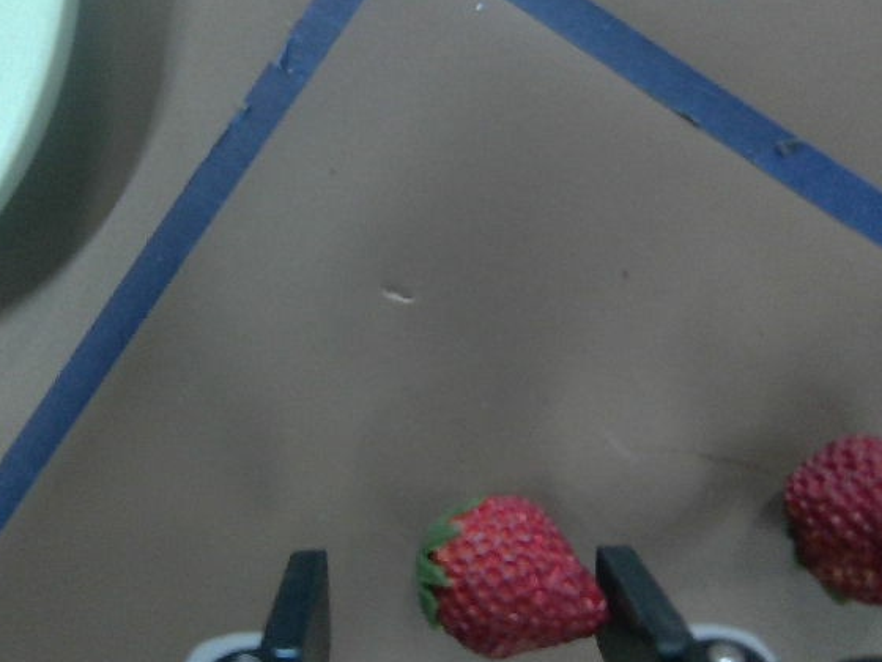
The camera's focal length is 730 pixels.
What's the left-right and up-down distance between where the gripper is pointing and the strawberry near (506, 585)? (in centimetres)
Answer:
Right: 0.7 cm, up: 1.0 cm.
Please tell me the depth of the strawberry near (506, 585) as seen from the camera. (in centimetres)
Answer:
14.0 cm.
